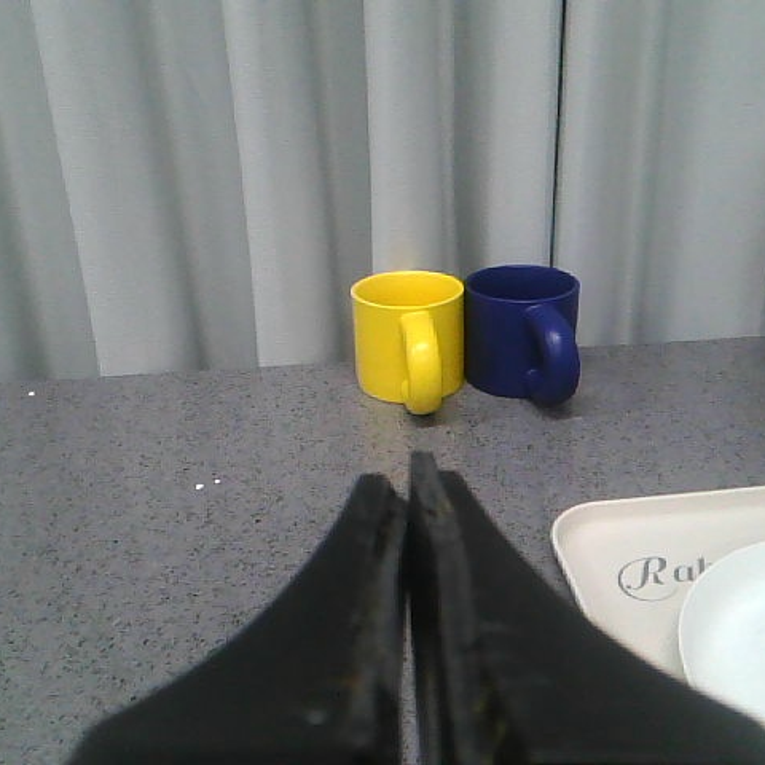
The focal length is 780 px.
I need the width of the yellow mug.
Answer:
83mm.
Which is at a greater distance from the camera, the tray @ (631,557) or the yellow mug?
Answer:
The yellow mug.
Now find how far the yellow mug @ (408,311) is from the tray @ (631,557).
Answer:
234mm.
